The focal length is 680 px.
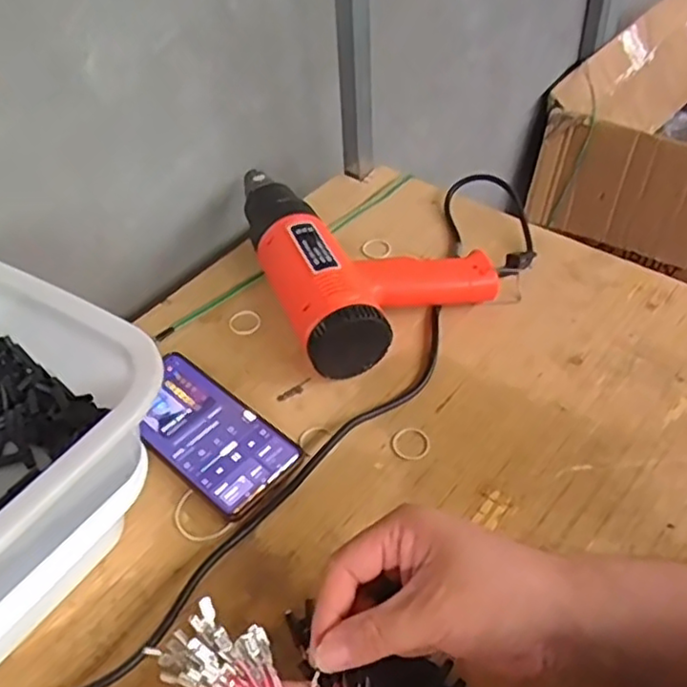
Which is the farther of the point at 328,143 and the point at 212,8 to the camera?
the point at 328,143

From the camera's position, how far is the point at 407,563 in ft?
1.165

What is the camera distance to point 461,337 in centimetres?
59.7

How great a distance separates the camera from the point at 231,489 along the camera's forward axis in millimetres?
495

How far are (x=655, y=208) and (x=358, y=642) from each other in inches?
47.73

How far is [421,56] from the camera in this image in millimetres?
1003

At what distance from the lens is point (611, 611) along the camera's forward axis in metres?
0.336

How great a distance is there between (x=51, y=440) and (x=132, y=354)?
0.099 m

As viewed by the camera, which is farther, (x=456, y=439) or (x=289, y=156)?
(x=289, y=156)

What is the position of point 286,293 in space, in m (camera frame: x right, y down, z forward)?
(-0.049, -0.043, 0.586)

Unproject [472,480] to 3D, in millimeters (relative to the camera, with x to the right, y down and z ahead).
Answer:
(96, 102, 506)

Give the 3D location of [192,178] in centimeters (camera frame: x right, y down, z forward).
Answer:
(-15.7, -17.1, 70.5)

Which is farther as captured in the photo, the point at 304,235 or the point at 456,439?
the point at 304,235

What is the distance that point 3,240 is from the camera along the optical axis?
22.88 inches

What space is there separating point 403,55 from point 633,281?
0.531m

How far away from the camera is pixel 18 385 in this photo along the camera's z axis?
460 millimetres

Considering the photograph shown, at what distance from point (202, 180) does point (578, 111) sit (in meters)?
0.987

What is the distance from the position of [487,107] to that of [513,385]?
2.486 feet

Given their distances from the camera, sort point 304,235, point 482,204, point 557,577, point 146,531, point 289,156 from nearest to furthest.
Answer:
point 557,577, point 146,531, point 304,235, point 482,204, point 289,156

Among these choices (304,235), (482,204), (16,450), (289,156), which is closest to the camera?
(16,450)

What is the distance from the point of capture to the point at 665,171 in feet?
4.193

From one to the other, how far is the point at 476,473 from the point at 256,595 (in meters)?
0.182

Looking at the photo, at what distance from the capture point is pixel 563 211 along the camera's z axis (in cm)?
139.7
